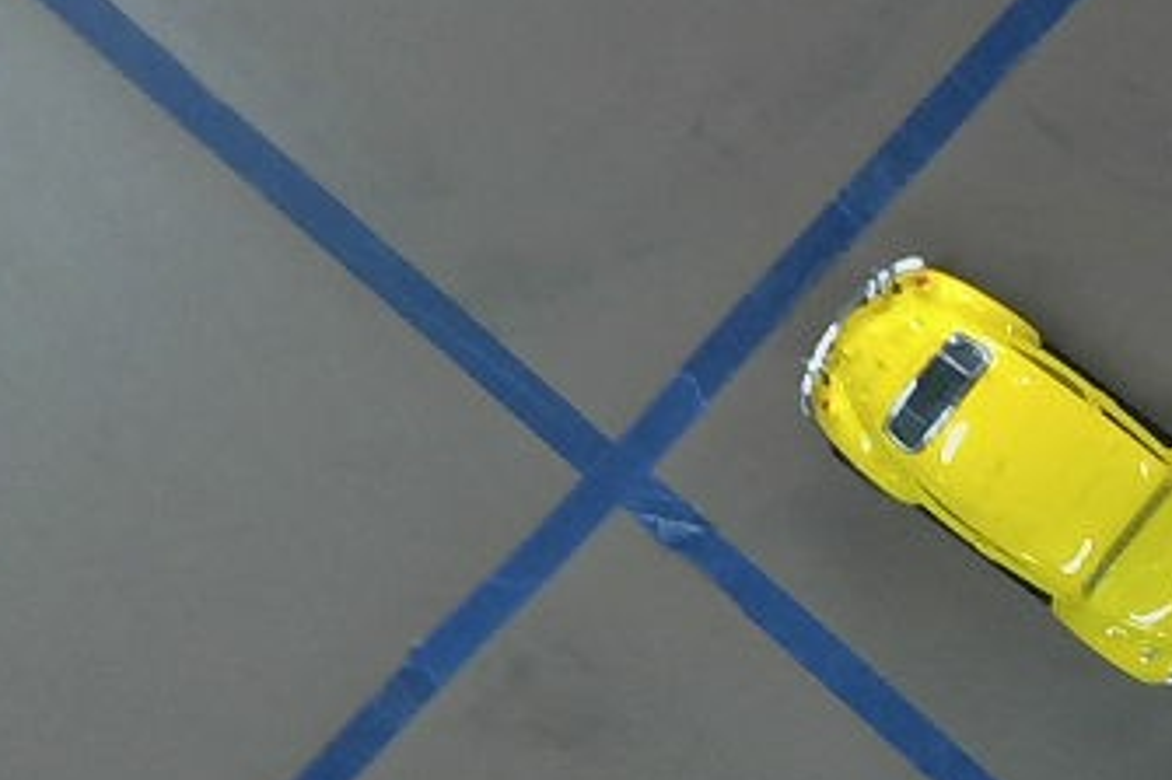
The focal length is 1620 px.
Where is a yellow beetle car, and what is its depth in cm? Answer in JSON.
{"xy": [939, 390], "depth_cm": 33.2}
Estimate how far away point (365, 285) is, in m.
0.352
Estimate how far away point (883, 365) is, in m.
0.338
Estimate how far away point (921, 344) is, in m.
0.336
